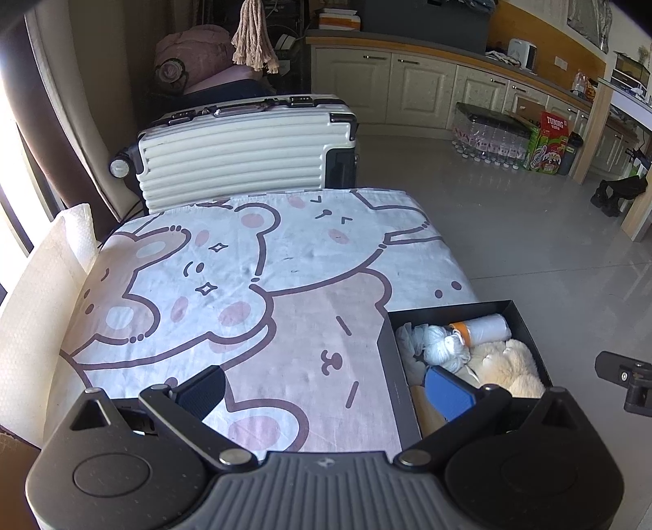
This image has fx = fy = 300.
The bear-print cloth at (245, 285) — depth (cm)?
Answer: 46.8 centimeters
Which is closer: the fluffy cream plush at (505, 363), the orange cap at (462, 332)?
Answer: the fluffy cream plush
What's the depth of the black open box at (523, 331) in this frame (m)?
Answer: 0.348 meters
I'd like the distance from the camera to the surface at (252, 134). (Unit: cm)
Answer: 53.2 centimeters
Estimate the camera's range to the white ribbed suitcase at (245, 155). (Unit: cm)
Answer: 56.2 centimeters
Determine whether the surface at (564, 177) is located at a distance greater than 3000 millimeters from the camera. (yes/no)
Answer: no
